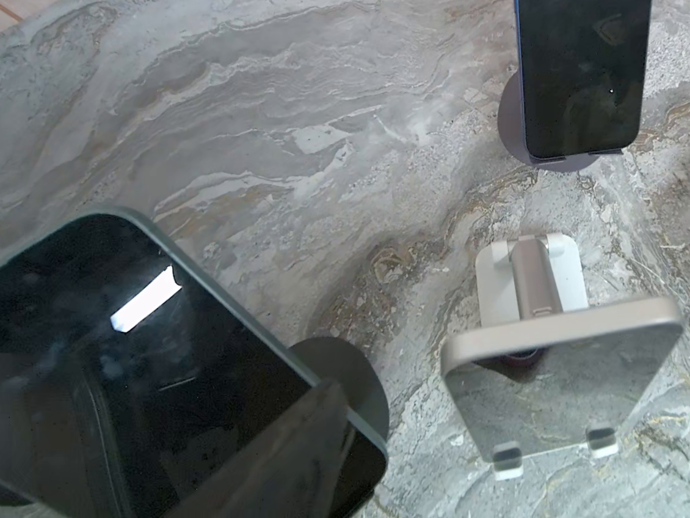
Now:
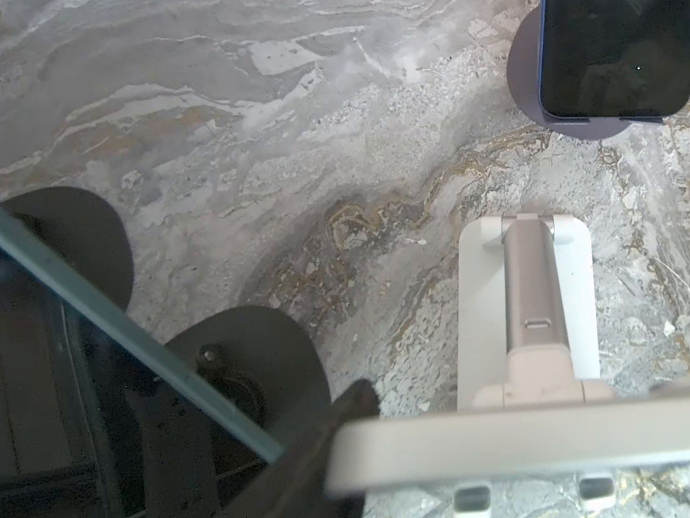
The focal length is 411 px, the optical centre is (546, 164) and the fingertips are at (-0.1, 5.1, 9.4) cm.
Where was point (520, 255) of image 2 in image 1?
[524, 266]
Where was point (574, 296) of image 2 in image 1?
[569, 295]
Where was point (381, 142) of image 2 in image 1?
[405, 195]
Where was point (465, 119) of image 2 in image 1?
[469, 168]
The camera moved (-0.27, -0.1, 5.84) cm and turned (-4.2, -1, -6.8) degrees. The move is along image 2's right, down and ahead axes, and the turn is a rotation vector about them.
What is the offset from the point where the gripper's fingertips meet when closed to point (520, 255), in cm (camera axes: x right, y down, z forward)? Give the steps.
In image 1: (524, 266)
Lens distortion: small, but non-square pixels can throw off triangulation
Estimated depth ≈ 17.3 cm
Right of the camera ≈ -1.1 cm
Down from the camera ≈ 3.6 cm
Offset = (right, down, depth) - fingertips = (-1.1, 3.6, 17.3) - (-0.1, 5.1, 9.4) = (-1.0, -1.5, 7.9) cm
Between the fingers? no
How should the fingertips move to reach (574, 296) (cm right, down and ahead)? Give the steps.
In image 1: (569, 295)
Lens distortion: small
Without the rotation = (569, 295) rotated by (4.2, 1, 6.8) degrees = (562, 265)
Disparity in y = 265 - 296 = -31 px
Pixels from centre = 265 - 164 = 101 px
Depth = (focal length * move down - pixels from centre * move ahead) / disparity = (411 * (-0.1) - 101 * 5.84) / (-31) = (-41.1 - 589.84) / (-31) = -630.94 / (-31) = 20.4 cm
Right of the camera ≈ 1.4 cm
Down from the camera ≈ 6.1 cm
Offset = (right, down, depth) - fingertips = (1.4, 6.1, 20.4) - (-0.1, 5.1, 9.4) = (1.5, 1.0, 11.0) cm
Between the fingers? no
